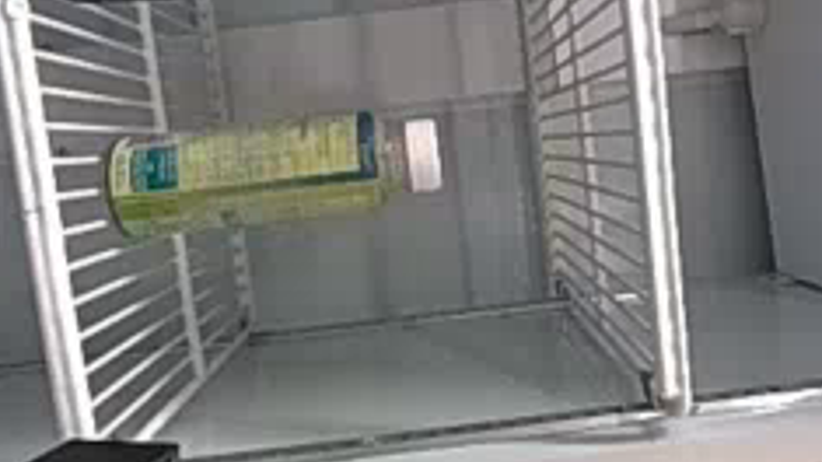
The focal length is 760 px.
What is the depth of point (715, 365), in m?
0.458
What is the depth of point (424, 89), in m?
0.674
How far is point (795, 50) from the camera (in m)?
0.592
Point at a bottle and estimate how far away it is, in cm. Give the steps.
Position in the image: (302, 169)
Edges: (111, 193), (438, 152)
Span in pixels = sqrt((438 - 111)**2 + (193 - 152)**2) = 330 px
Physical span ~ 17.3 cm
Distance from the camera = focal length * physical span / span in pixels = 760 * 17.3 / 330 = 39.8 cm
